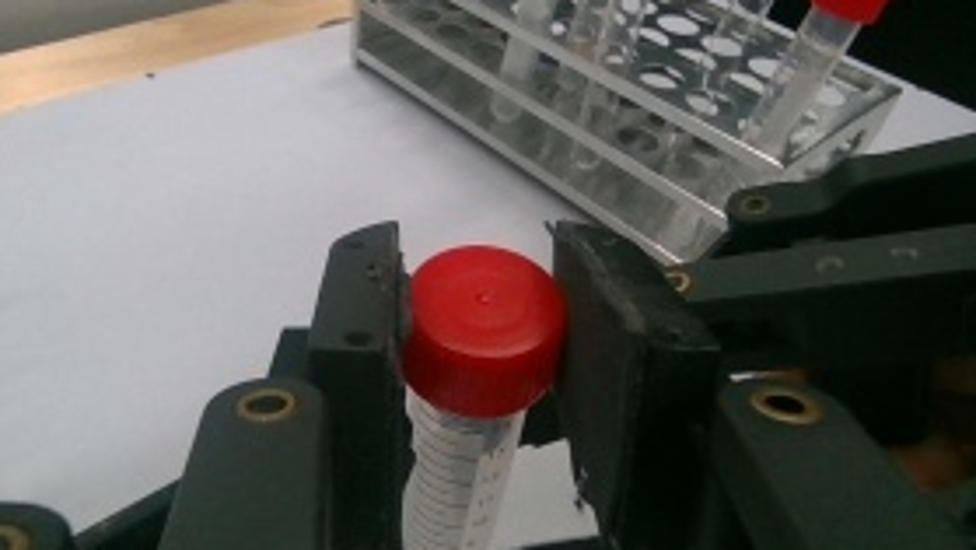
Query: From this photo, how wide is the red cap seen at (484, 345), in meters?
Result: 0.017
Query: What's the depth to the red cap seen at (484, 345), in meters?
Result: 0.079
